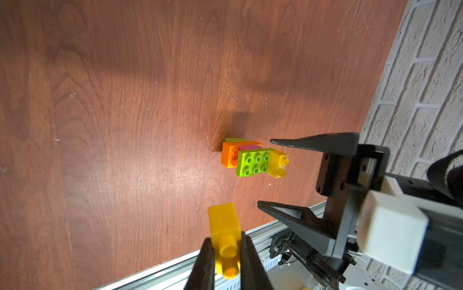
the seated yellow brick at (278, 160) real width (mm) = 25
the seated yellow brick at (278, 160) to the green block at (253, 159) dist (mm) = 35
